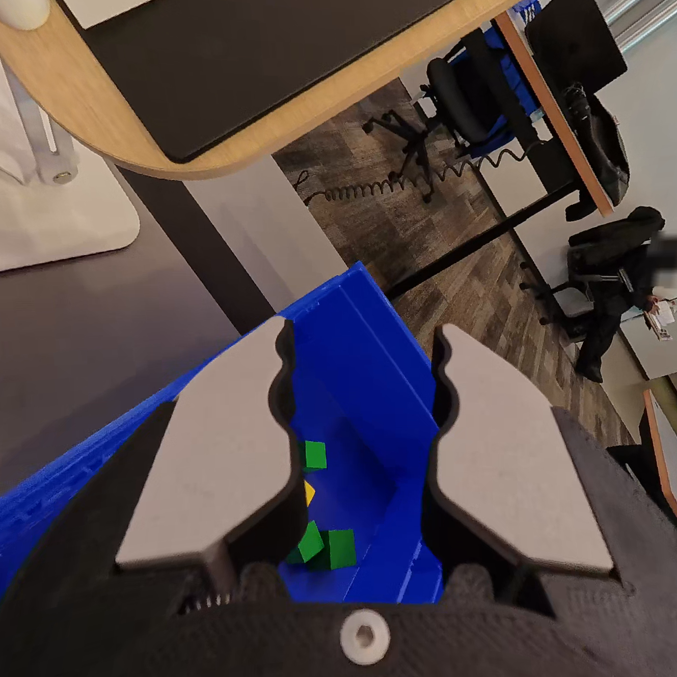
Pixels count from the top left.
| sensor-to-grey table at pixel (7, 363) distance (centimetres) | 23.0 |
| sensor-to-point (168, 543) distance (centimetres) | 6.5 |
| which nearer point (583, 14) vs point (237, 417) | point (237, 417) |
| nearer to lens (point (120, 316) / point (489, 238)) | point (120, 316) |
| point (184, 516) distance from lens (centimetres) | 6.9 |
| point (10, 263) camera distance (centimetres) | 24.7 |
